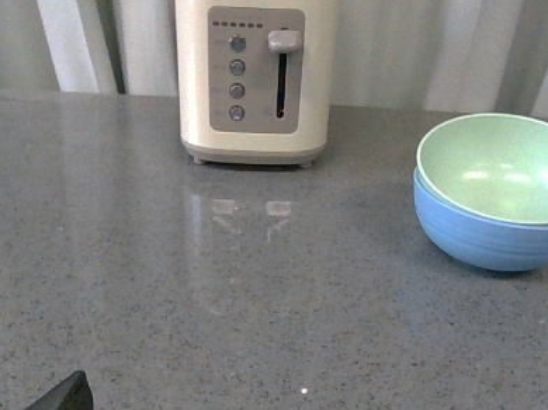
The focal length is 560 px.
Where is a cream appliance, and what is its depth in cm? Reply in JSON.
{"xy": [255, 13], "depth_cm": 48.4}
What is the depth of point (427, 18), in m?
0.73
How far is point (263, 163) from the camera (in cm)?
56.3
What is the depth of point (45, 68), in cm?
78.1
